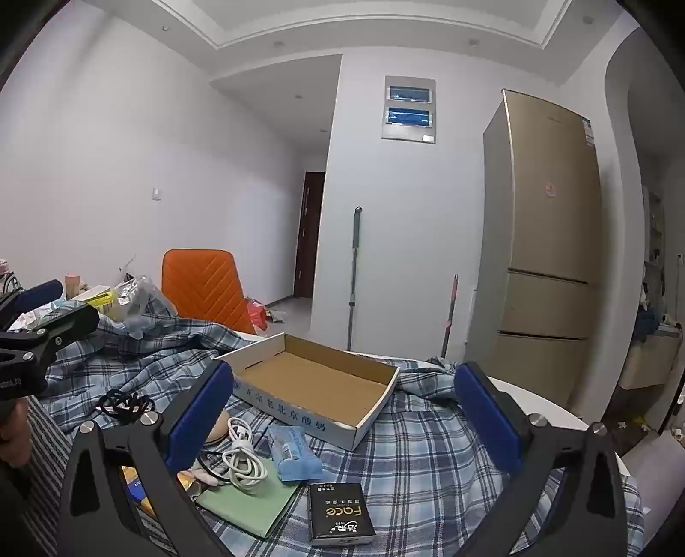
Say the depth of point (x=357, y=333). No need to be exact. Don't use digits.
one hundred fifty-six centimetres
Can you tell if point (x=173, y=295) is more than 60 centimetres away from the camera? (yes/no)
yes
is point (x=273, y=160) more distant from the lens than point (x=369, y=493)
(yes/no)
yes
